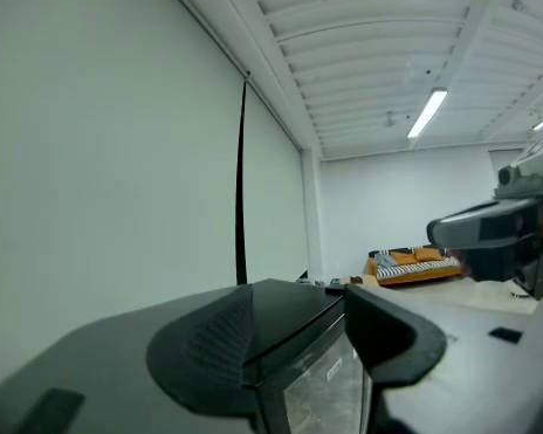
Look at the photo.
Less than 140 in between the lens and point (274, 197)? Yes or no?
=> Yes
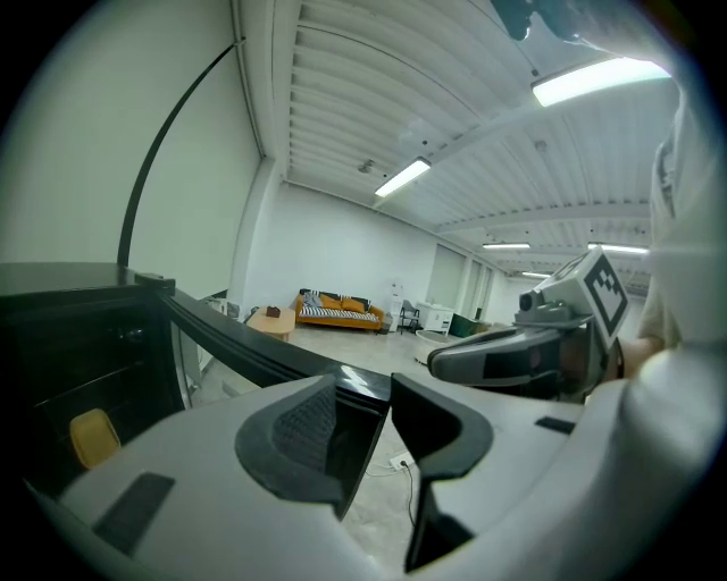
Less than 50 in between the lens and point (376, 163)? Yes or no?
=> No
